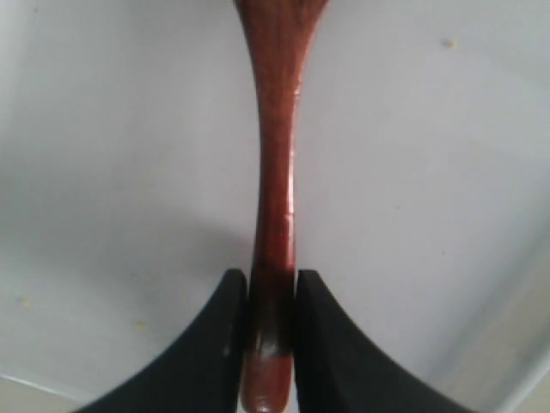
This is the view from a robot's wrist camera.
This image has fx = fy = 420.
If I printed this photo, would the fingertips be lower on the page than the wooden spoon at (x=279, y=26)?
yes
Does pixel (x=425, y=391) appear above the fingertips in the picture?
no
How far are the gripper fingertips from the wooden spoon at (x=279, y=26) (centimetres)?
7.3
